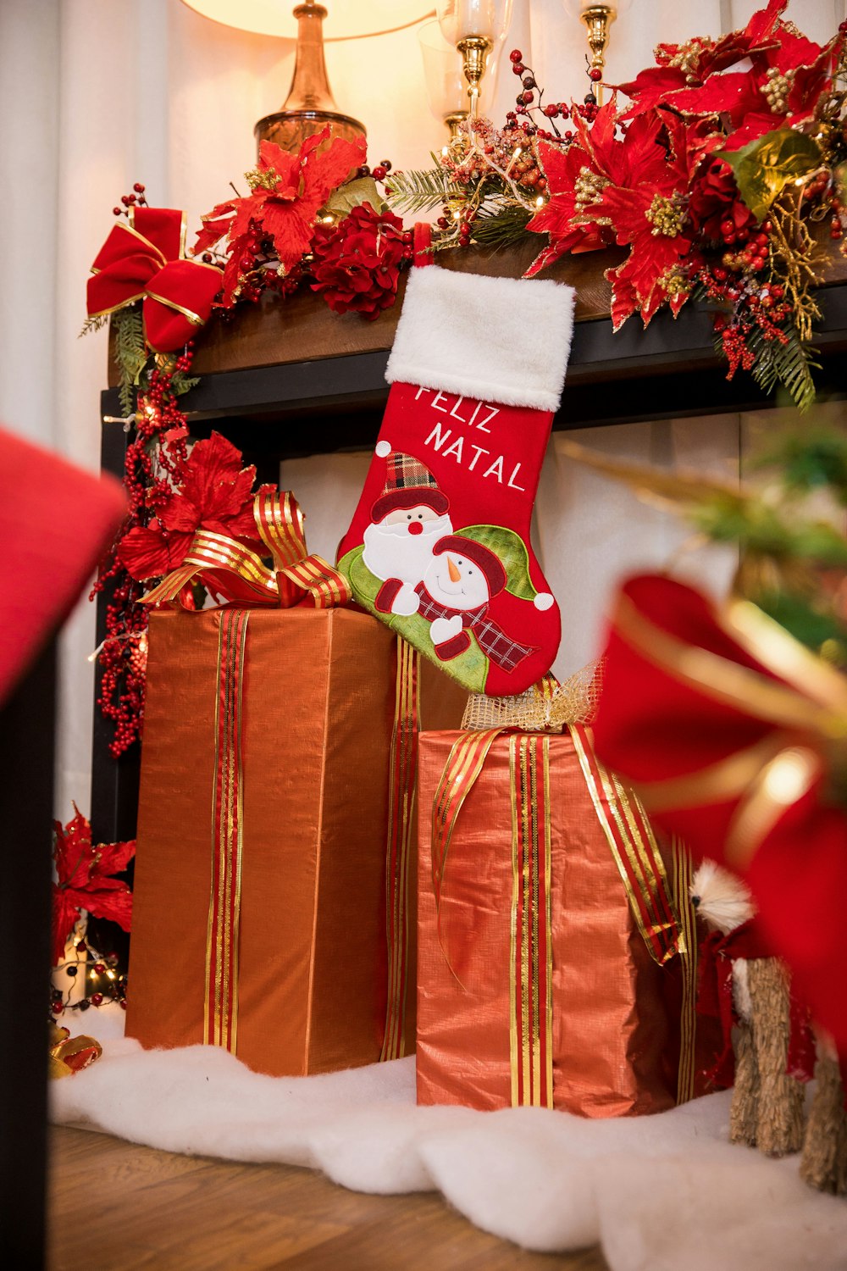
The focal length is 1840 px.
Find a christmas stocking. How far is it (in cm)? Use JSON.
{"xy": [463, 475], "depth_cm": 196.7}
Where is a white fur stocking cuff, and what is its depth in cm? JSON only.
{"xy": [484, 337], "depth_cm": 197.5}
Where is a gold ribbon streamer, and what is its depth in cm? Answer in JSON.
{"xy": [226, 838], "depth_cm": 194.4}
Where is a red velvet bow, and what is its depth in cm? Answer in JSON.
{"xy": [154, 277], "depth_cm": 214.3}
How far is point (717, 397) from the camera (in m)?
2.09
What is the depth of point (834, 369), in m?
2.05
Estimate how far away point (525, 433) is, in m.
1.96
